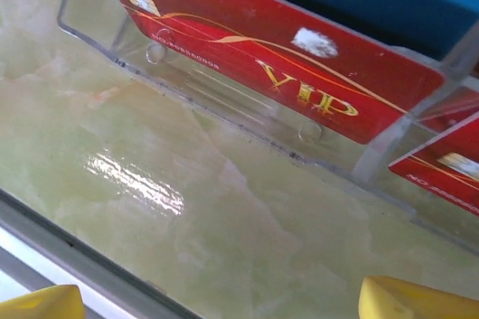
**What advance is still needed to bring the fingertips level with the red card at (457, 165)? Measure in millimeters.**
Close to 6 millimeters.

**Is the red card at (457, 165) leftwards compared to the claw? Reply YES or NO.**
NO

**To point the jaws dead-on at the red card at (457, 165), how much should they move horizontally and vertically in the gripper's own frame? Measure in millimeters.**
Go 56 millimeters right and 36 millimeters up.

